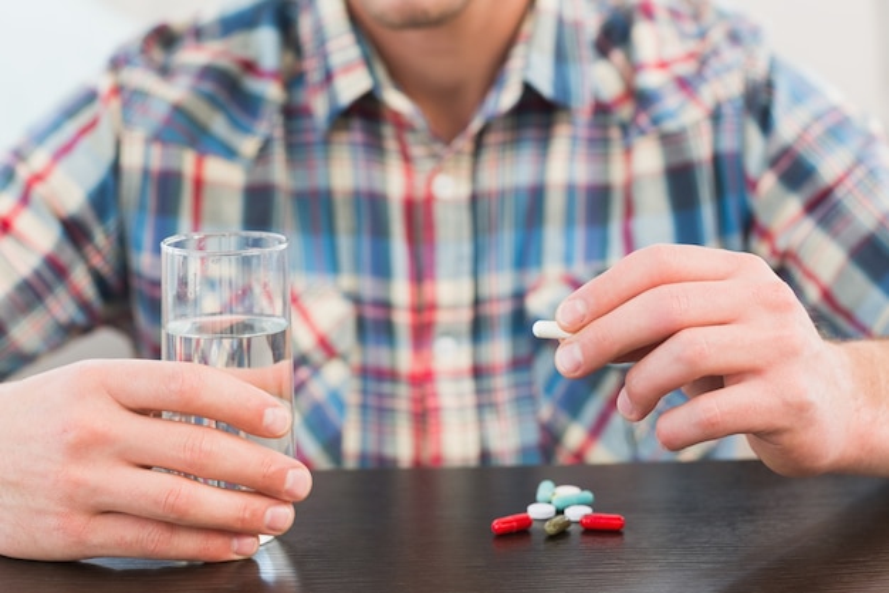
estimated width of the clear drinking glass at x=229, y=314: 6.1 cm.
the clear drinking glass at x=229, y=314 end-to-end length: 14.5 cm.
